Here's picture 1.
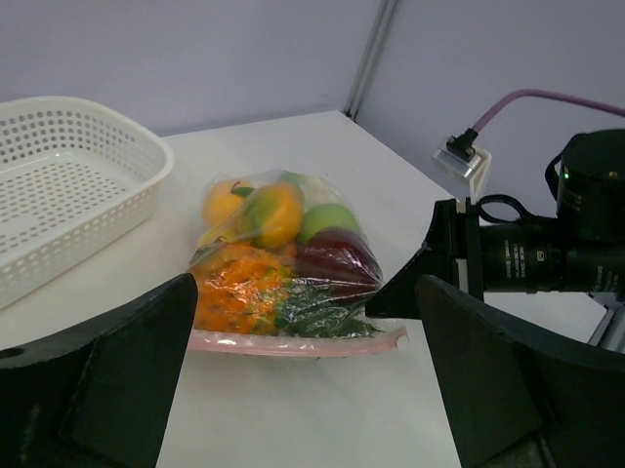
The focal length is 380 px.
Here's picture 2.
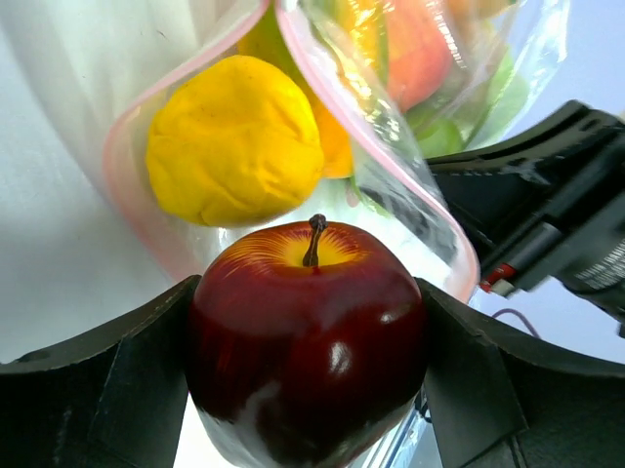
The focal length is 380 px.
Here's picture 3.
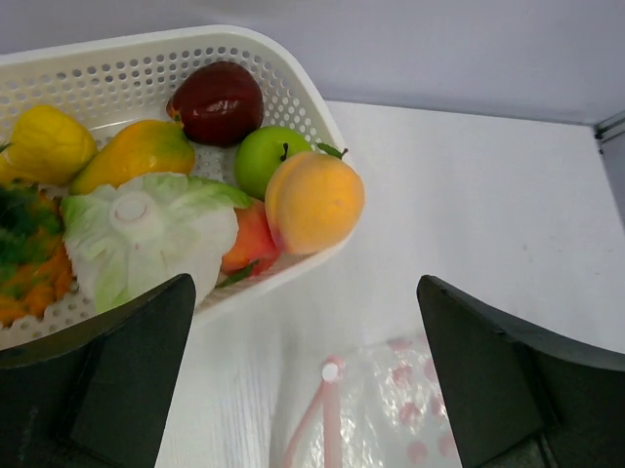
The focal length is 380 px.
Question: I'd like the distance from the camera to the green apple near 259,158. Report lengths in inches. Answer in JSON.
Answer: {"answer_in": 13.5}

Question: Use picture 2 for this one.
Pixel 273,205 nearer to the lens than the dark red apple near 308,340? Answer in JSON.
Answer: {"answer": false}

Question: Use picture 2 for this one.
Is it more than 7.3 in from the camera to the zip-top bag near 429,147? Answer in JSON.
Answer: {"answer": true}

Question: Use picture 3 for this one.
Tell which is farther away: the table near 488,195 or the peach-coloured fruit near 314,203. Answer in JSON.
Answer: {"answer": "table"}

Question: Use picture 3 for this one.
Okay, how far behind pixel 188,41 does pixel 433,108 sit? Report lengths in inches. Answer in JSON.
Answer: {"answer_in": 8.1}

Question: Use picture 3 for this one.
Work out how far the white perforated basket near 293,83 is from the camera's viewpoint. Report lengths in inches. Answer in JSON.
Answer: {"answer_in": 14.6}

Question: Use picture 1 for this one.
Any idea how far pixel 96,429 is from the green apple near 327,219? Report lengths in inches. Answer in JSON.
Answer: {"answer_in": 13.7}

